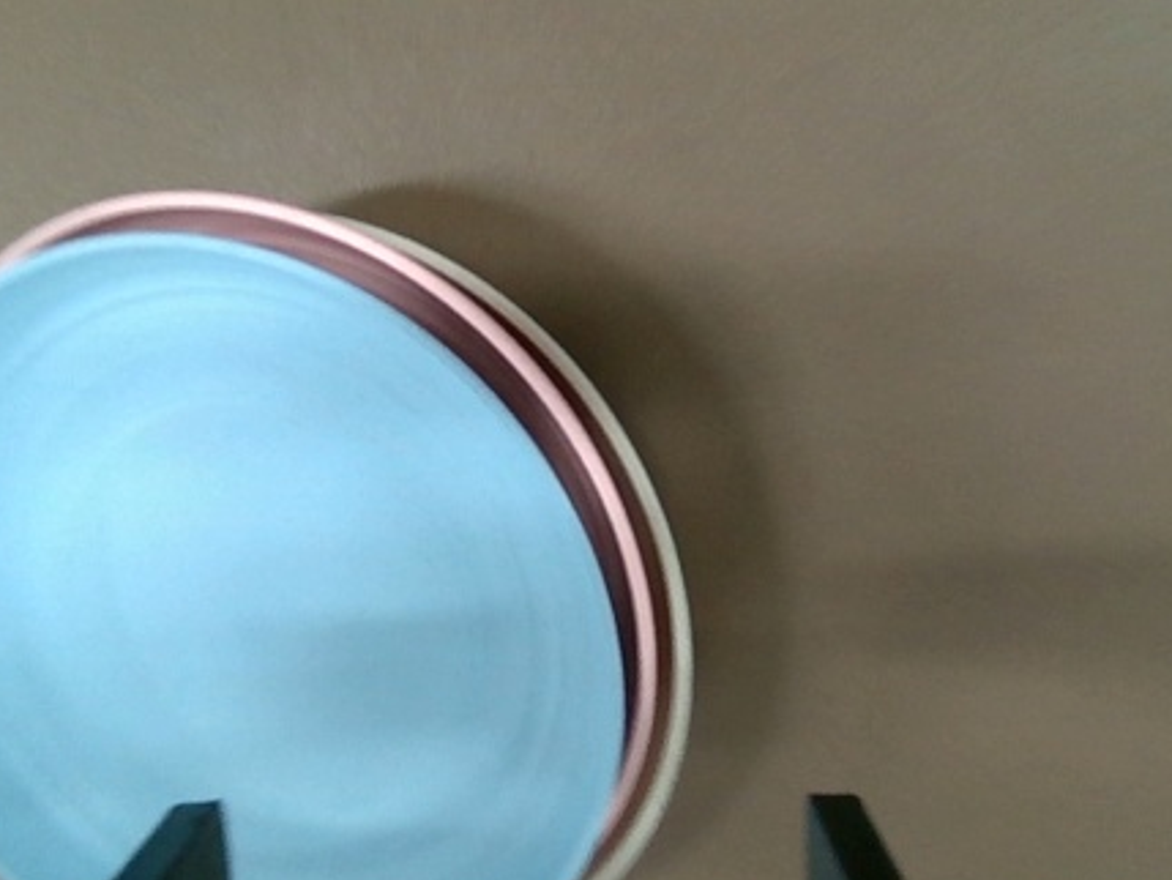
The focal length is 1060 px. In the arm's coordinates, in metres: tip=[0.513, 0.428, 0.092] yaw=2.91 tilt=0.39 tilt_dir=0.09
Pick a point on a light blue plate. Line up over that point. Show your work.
Light blue plate: pixel (195, 531)
Where the gripper would land: (638, 664)
Gap right in the picture ≈ -0.116 m
Gap up in the picture ≈ 0.015 m
Picture right, in the arm's axes = (cos(yaw), sin(yaw)) = (cos(2.91), sin(2.91)) = (-0.973, 0.230)
Picture up, in the arm's axes = (-sin(yaw), cos(yaw)) = (-0.230, -0.973)
Move = gap right × picture right + gap up × picture up = -0.116 × (-0.973, 0.230) + 0.015 × (-0.230, -0.973) = (0.109, -0.041) m
New position = tip + move = (0.513, 0.428) + (0.109, -0.041) = (0.622, 0.387) m
Distance to move = √(0.109² + (-0.041)²) = 0.116 m
Lined up before moving (within 0.02 m)? 0.116 ≥ 0.02, so no
